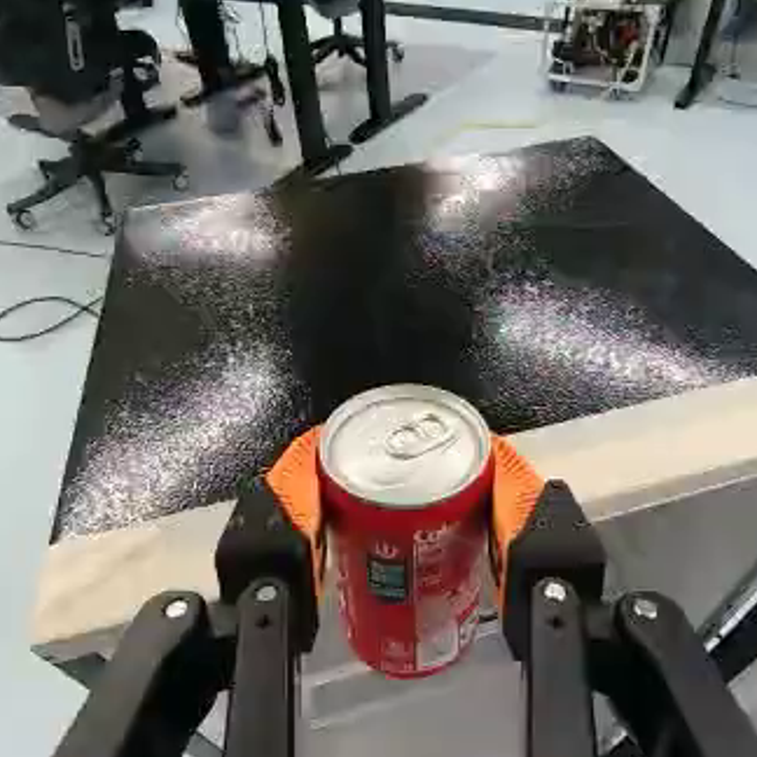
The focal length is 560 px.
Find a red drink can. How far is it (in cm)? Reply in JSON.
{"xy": [403, 449], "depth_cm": 15.9}
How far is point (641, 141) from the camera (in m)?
2.425
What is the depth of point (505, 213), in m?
0.466
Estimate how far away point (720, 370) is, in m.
0.333
